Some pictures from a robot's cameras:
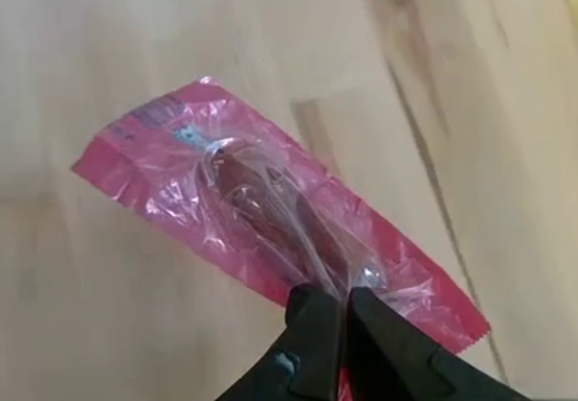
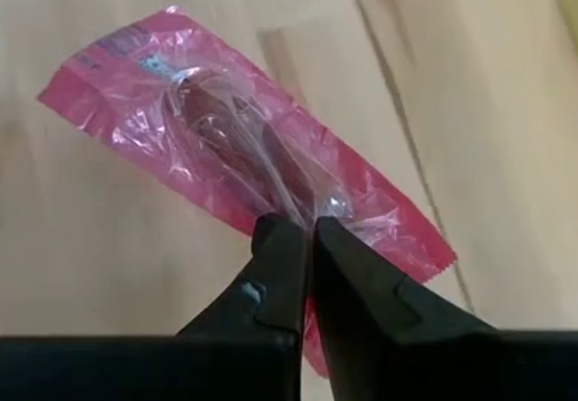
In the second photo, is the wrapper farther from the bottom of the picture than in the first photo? yes
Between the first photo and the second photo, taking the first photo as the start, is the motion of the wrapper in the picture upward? yes
